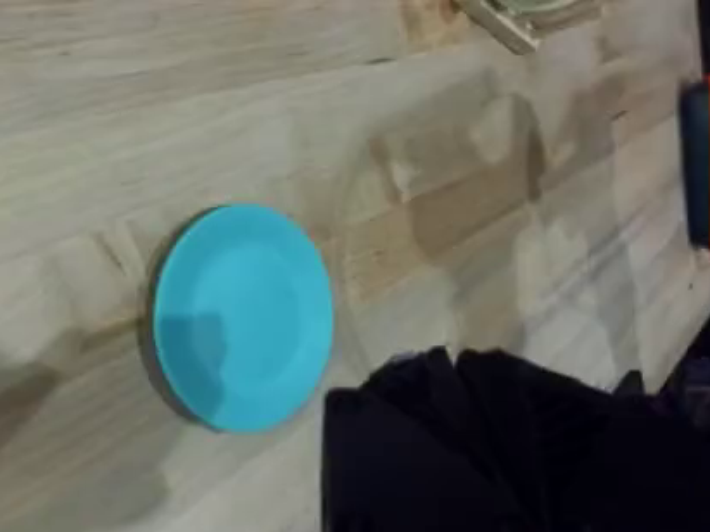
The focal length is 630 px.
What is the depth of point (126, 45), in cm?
28.0
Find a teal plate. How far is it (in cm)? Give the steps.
Pixel: (242, 299)
Opposite edges: (242, 204), (242, 430)
Span in the image = 430 - 204 = 226 px
True span ≈ 11.4 cm
Depth = focal length × true span / span in the image = 630 × 11.4 / 226 = 31.8 cm
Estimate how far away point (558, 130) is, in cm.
58.2
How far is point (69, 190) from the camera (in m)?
0.263
